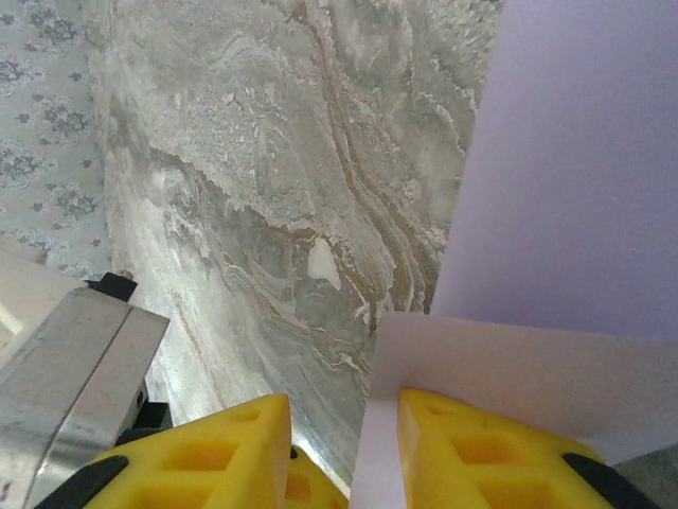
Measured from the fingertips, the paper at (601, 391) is 0.05 meters away.
